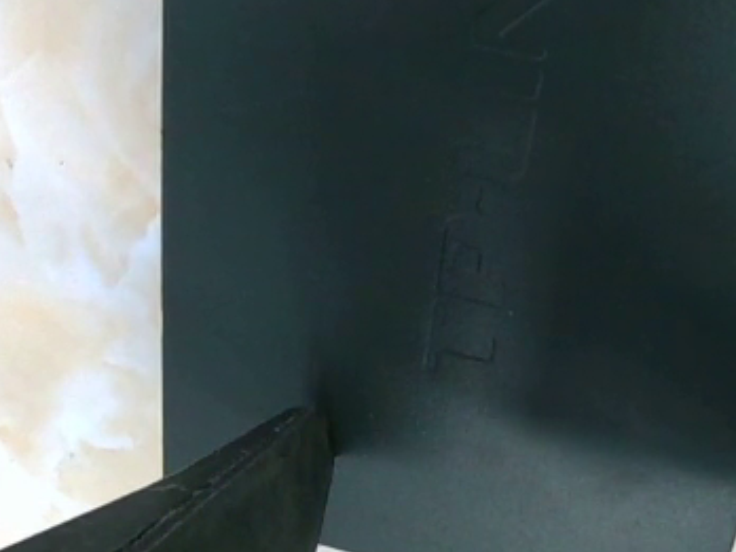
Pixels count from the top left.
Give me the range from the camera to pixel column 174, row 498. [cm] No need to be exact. 11
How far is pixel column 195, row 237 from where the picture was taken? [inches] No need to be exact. 6
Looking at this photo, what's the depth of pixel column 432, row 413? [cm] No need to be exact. 15
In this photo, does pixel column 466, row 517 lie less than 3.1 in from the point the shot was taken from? no
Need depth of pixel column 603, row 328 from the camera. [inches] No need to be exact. 5
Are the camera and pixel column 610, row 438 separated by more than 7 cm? yes
